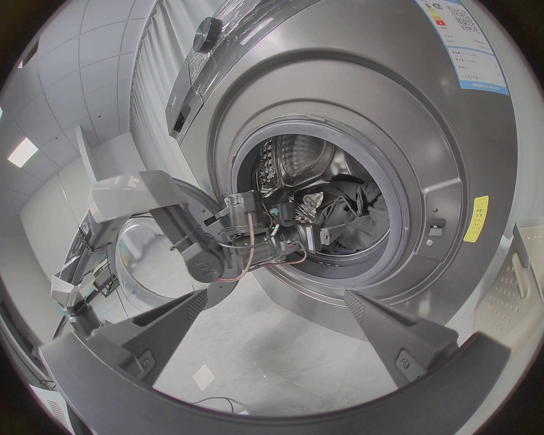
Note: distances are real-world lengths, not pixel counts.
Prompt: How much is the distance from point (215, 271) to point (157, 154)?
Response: 252.4cm

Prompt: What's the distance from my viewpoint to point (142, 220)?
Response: 28.9cm

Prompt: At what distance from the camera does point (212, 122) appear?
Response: 22.2cm

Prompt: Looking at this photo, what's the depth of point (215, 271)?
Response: 20.2cm

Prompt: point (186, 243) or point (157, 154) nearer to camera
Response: point (186, 243)

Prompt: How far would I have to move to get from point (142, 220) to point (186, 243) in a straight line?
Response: 22.2cm

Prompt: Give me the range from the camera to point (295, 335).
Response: 45.7cm

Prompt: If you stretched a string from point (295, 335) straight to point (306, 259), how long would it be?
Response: 35.4cm

